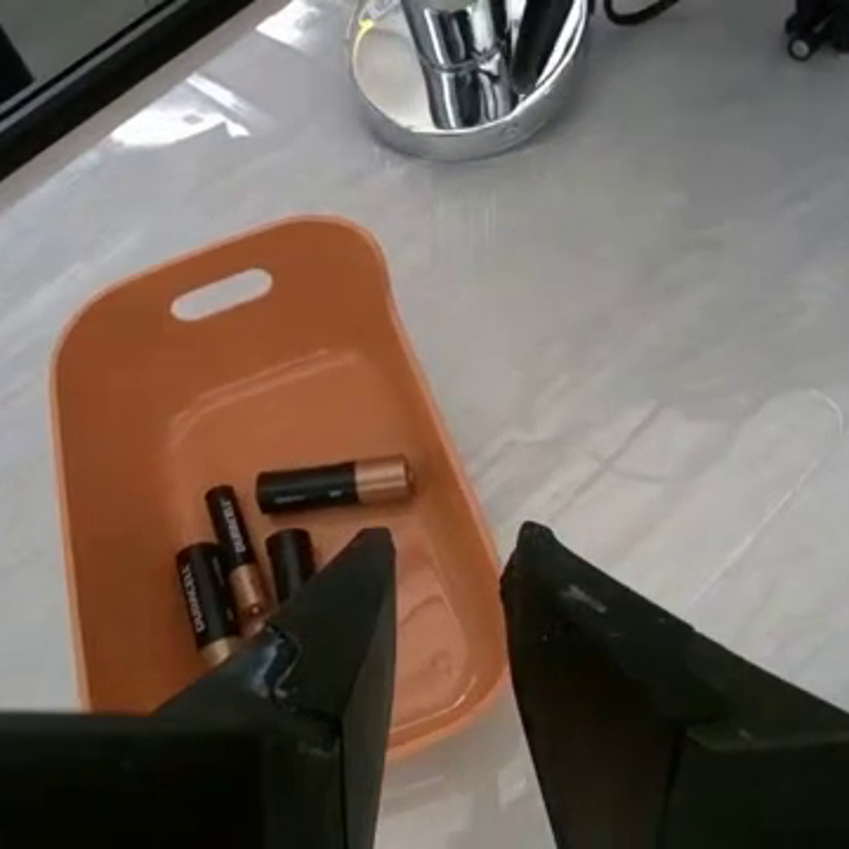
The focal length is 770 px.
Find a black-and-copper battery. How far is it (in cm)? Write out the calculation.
Location: (359, 482)
Edge pixels: (258, 494), (413, 476)
Size in the image = sqrt((413 - 258)**2 + (494 - 476)**2) = 156 px
Actual size ~ 4.9 cm
Depth = focal length * actual size / size in the image = 770 * 4.9 / 156 = 24.2 cm
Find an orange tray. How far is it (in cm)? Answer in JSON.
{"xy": [277, 385], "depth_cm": 27.2}
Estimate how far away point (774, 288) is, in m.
0.25
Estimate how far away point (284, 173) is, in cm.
33.1
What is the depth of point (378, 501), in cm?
23.3
